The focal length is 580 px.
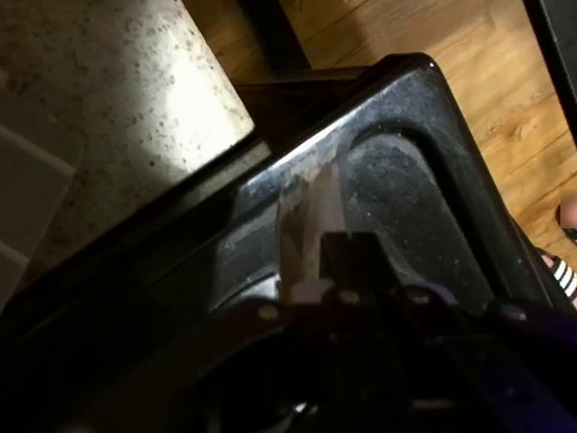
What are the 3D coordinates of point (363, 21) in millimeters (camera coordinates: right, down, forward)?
(158, -415, 1249)

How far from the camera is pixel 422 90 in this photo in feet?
0.97

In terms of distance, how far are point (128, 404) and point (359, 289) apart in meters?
0.06

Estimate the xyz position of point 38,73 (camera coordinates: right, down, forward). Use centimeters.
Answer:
(-12.4, -7.1, 27.8)

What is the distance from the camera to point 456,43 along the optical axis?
1.35 meters

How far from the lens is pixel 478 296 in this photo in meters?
0.34

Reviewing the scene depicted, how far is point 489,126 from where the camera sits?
142.4 cm

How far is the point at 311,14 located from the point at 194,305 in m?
1.03

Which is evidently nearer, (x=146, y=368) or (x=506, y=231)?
(x=146, y=368)

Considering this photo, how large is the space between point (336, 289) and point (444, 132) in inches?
7.72

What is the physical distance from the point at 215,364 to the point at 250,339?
0.037 feet

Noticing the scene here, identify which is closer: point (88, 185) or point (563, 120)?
point (88, 185)

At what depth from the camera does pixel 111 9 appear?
0.935ft

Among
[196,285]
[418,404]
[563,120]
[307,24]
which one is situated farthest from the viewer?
[563,120]

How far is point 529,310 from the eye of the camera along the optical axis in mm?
125

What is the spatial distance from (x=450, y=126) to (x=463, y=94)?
1145 mm

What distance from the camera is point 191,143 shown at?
31.3 centimetres

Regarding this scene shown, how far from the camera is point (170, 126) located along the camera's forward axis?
307mm

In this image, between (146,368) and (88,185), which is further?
(88,185)

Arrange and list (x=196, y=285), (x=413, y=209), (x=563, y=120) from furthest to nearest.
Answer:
(x=563, y=120) > (x=413, y=209) > (x=196, y=285)

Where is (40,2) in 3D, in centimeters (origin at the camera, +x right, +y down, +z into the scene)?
(-12.1, -10.4, 27.2)

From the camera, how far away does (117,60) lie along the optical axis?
290 mm

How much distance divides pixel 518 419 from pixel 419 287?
5.0cm
